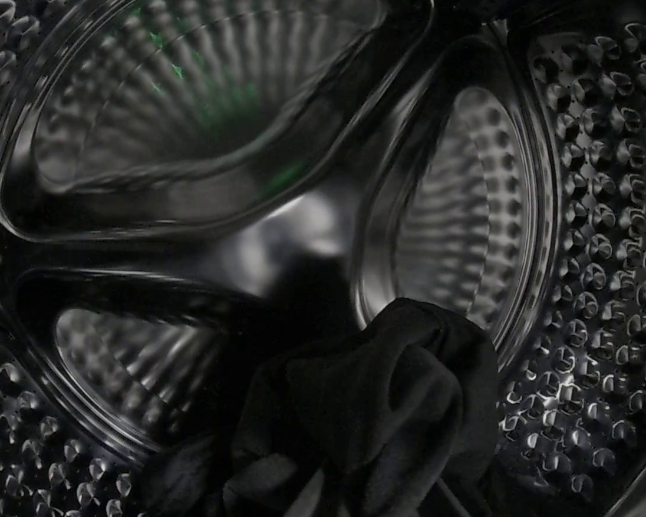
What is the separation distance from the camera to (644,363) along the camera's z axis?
0.14m

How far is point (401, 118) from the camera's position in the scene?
0.20 metres

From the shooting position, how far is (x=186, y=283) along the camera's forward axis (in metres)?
0.19

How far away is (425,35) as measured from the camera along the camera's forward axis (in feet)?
0.64

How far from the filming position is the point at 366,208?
201 mm

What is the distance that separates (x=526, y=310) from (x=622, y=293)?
10.4cm

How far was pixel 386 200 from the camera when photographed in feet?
0.68

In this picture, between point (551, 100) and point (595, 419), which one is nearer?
point (595, 419)

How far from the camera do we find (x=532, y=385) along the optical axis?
0.750 feet

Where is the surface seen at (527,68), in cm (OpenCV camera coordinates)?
(16.8, -16.9, 20.4)

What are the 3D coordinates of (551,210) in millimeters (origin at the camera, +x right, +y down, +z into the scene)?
(216, -51, 244)

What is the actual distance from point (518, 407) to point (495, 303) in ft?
0.36

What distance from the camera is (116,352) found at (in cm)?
21.9

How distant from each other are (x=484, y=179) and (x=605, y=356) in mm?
208

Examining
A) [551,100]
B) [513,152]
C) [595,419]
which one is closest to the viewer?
[595,419]

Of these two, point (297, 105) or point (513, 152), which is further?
point (513, 152)

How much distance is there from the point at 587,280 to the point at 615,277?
0.03m

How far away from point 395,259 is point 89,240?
212mm

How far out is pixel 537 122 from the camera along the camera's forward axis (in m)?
0.22

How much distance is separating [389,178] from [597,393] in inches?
9.31

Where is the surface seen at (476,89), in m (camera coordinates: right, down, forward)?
(0.127, -0.150, 0.226)

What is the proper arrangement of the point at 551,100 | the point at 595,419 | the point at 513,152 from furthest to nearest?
the point at 513,152 > the point at 551,100 > the point at 595,419
